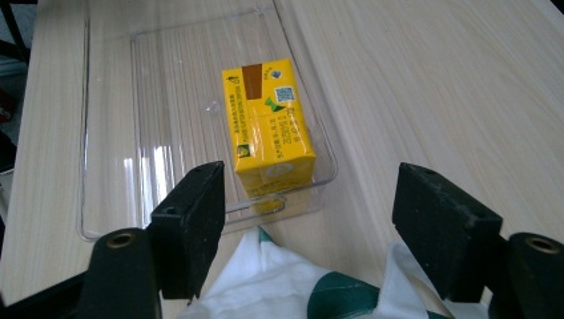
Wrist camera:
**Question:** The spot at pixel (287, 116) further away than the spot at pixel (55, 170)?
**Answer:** no

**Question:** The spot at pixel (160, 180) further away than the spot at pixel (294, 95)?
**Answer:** yes

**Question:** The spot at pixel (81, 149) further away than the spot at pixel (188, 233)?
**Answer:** yes

